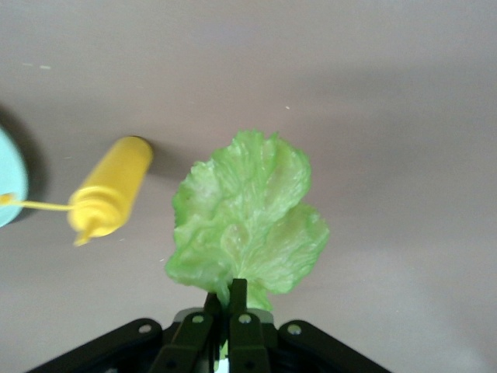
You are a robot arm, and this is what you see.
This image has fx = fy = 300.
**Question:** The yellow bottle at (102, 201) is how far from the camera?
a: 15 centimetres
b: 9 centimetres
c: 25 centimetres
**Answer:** c

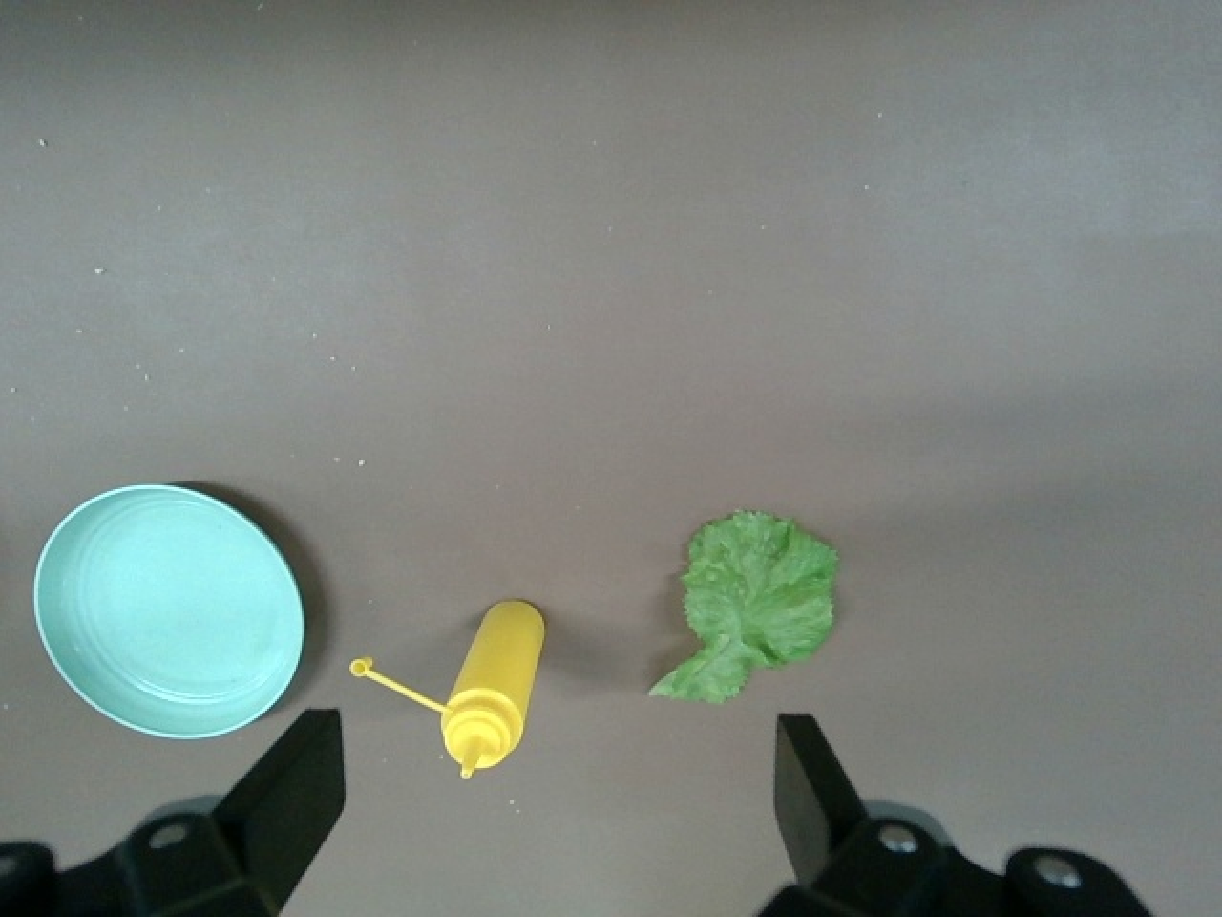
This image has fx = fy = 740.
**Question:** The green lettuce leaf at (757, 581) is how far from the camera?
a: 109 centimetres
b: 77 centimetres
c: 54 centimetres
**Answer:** c

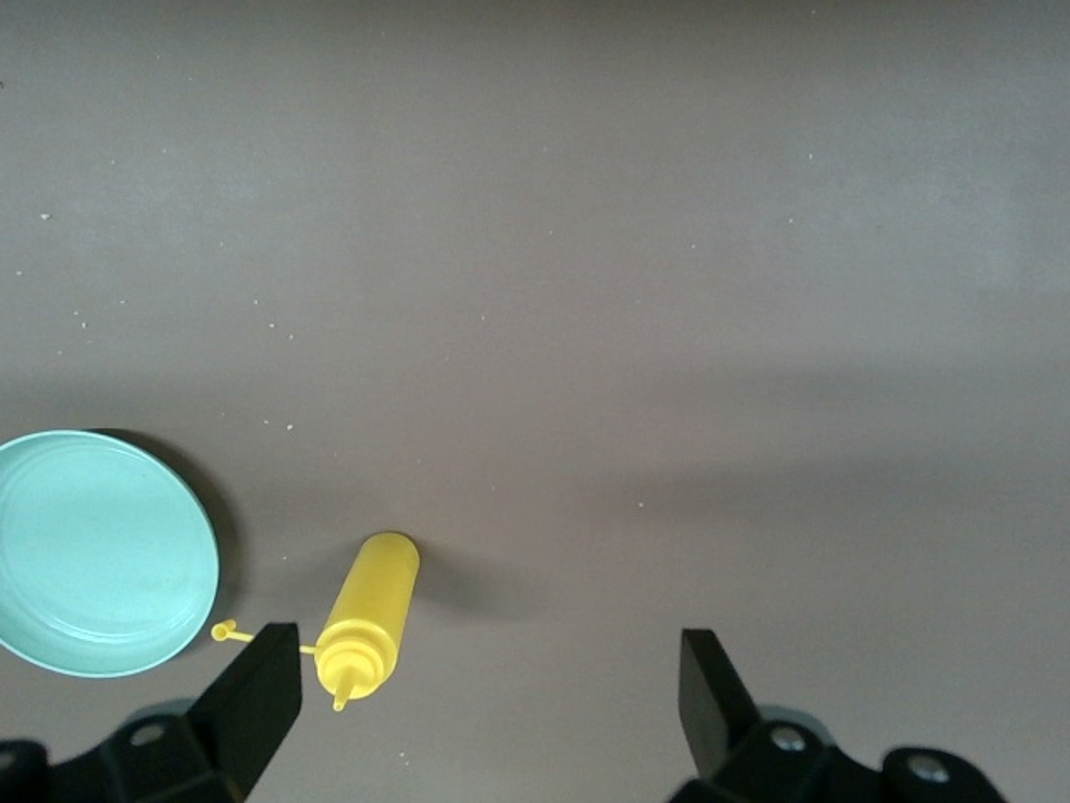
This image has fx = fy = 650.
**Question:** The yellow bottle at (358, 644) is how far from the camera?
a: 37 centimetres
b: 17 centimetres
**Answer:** a

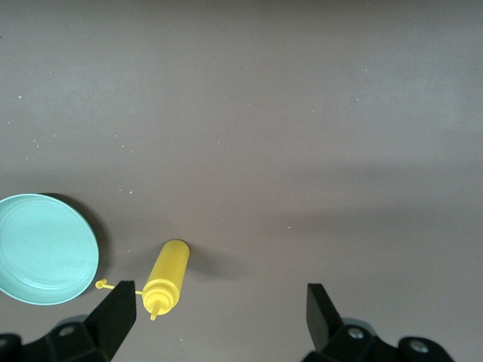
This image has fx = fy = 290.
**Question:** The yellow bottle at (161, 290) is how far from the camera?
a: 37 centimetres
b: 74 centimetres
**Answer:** a

